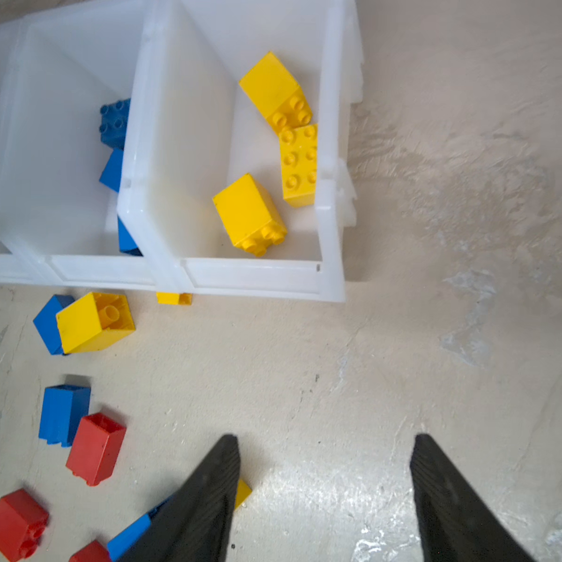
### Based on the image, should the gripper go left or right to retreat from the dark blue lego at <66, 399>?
right

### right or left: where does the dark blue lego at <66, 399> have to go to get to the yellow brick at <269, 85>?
right

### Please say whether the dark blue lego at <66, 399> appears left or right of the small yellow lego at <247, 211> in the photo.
left

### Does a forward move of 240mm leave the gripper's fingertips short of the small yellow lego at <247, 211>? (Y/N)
N

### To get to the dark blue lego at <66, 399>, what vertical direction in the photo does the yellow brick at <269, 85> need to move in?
down

